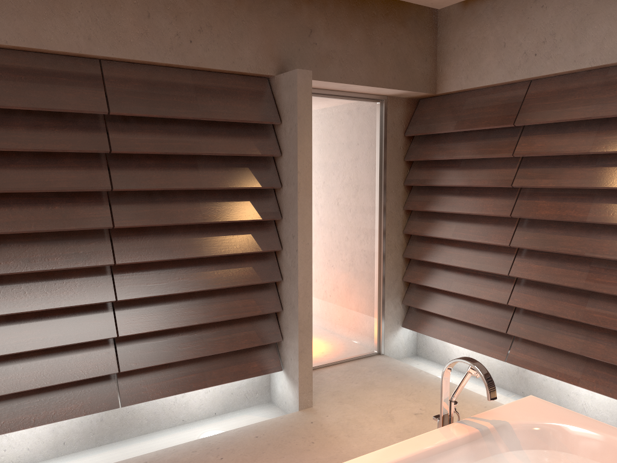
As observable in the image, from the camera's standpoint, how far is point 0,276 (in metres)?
2.53

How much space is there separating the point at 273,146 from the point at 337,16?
98 centimetres

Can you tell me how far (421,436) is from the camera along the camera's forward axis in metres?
1.85

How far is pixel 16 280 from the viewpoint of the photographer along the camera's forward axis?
8.38ft

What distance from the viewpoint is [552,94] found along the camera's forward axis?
3196 mm

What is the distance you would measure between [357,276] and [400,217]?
0.59m

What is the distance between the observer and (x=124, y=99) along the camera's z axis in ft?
8.91

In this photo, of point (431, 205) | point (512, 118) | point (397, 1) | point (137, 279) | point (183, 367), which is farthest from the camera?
point (431, 205)

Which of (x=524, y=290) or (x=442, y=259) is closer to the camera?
(x=524, y=290)

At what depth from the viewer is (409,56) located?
3772mm

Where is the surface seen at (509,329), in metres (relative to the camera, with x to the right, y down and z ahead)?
(1.29, 0.63, 3.45)

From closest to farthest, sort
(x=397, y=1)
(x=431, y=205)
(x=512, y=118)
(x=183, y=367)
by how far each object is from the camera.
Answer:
(x=183, y=367) < (x=512, y=118) < (x=397, y=1) < (x=431, y=205)

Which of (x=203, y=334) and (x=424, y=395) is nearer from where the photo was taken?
(x=203, y=334)

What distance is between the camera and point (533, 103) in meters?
3.28

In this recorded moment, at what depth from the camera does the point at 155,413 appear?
309 cm

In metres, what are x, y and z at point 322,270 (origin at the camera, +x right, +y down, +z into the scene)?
(0.10, 0.28, 3.87)

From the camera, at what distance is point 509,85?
351cm

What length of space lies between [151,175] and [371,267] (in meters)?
1.94

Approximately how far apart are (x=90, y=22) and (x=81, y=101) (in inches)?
15.8

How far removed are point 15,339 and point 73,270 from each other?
41 cm

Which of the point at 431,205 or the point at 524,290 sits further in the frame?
the point at 431,205

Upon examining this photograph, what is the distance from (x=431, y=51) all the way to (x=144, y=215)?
2.39 metres

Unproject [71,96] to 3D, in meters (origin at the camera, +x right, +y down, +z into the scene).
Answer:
(-1.14, -0.65, 2.58)
